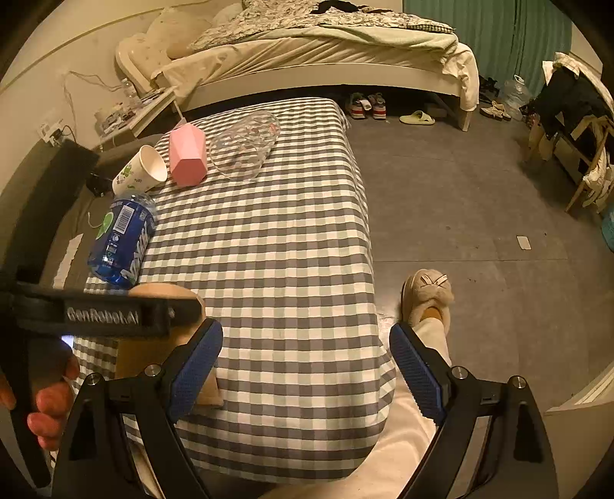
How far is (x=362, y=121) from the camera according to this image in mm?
1245

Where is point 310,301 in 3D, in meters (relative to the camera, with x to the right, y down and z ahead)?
(0.003, 0.038, 0.202)

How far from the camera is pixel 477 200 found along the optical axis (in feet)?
2.857

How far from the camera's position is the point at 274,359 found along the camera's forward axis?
0.180 meters

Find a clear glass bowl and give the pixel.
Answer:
[245, 147]

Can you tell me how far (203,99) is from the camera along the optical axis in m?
1.106

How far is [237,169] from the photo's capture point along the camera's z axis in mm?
306

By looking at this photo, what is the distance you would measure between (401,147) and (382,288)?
2.653 ft

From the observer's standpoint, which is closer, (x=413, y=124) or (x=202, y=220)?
(x=202, y=220)

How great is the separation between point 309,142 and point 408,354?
0.314 meters

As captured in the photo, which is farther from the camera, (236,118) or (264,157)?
(236,118)

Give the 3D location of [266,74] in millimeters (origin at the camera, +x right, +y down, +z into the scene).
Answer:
(-221, -1005, 997)

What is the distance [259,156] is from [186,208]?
12.7 centimetres

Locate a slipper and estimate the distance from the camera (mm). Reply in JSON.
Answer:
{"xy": [416, 116], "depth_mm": 1197}

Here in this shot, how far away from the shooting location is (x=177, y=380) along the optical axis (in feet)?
0.216

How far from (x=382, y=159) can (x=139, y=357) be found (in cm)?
117.9

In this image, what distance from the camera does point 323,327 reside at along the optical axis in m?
0.190

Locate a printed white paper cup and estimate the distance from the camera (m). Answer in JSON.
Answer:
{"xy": [140, 172], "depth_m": 0.268}

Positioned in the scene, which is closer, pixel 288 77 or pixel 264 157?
pixel 264 157

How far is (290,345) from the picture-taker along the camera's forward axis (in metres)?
0.185

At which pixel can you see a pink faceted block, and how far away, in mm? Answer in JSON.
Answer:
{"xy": [187, 157], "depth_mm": 265}

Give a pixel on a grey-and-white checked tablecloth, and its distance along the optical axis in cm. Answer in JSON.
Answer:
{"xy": [276, 245], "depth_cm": 23.5}

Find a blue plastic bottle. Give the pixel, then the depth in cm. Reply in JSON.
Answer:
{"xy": [122, 239], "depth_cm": 20.5}
